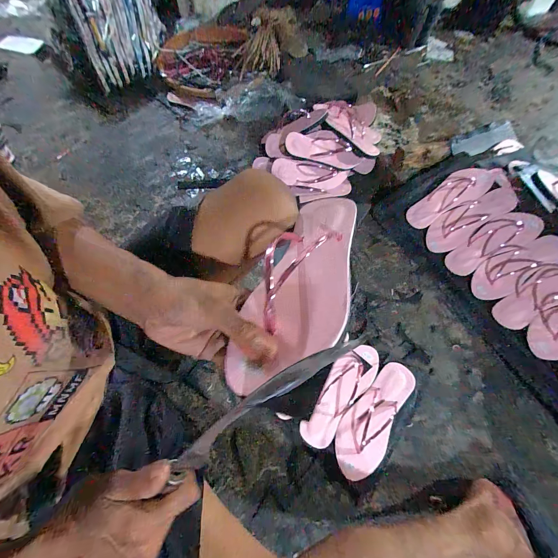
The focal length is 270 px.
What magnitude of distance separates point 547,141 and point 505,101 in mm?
254

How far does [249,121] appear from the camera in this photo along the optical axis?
102.9cm

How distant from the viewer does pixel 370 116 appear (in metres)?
0.850

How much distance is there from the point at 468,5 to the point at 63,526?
207.7cm

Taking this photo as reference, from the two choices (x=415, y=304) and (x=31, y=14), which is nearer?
(x=415, y=304)

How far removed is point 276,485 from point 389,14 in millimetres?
1406

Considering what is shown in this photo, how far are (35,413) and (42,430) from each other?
0.133 ft

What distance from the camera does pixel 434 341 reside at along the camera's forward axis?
2.142 ft

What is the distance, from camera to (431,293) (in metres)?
0.705

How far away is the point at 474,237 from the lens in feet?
2.285

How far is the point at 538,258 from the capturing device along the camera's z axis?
2.099 ft

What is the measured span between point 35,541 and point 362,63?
5.261 feet

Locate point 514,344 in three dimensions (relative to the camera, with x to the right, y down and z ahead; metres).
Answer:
(0.547, 0.153, 0.617)

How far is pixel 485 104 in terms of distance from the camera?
1.085 m

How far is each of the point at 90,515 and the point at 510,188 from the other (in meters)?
1.012

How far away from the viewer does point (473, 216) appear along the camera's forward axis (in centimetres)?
70.9

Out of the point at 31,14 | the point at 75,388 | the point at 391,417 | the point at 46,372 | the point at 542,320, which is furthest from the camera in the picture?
the point at 31,14

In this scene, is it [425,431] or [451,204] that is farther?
[451,204]

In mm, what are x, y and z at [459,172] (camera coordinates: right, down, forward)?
(495, -290, 728)

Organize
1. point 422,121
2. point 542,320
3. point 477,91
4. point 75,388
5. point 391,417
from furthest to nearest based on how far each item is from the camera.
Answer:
point 477,91 > point 422,121 > point 542,320 > point 391,417 > point 75,388

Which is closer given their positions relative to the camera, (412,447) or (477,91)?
(412,447)

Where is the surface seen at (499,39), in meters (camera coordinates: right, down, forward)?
(1.042, -1.133, 1.256)

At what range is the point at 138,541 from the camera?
0.235m
